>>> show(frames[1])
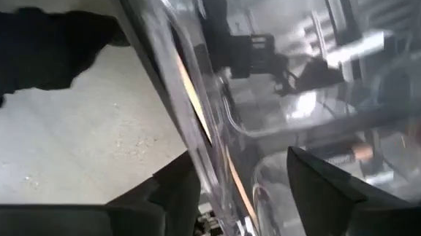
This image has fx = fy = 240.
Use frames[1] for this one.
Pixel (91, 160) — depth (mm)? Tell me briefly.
1077mm or so.
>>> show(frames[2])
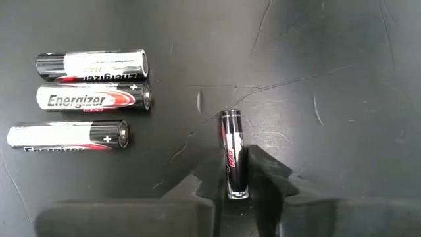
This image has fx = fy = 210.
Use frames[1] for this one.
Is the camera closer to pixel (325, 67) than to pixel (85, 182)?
yes
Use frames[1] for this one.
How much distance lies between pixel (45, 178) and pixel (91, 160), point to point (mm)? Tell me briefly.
Around 237mm, point to point.
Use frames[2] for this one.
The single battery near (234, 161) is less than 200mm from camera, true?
yes
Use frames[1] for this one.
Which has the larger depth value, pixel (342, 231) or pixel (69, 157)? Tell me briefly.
Pixel (69, 157), it's more distant.
